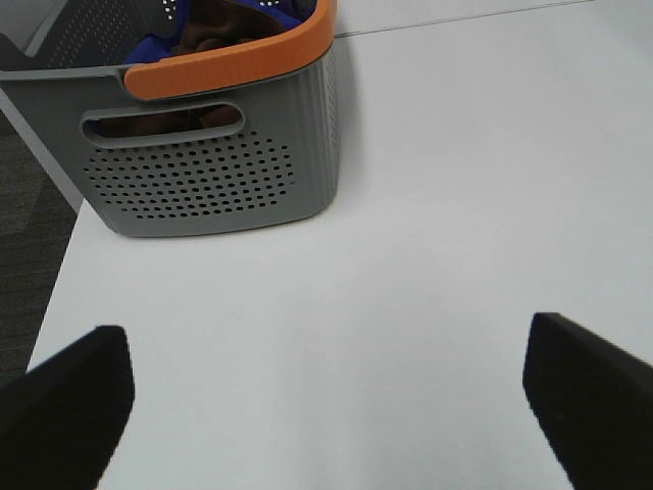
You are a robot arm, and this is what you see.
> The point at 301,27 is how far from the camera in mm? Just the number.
337
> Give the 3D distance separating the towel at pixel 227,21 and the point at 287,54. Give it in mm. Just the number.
238
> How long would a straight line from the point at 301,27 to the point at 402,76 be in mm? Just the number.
314
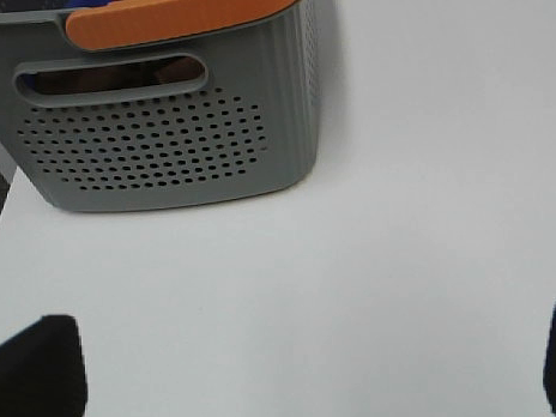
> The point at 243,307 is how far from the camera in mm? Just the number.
421
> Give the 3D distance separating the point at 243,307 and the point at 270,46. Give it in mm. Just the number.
180
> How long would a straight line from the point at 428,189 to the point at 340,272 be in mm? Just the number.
103
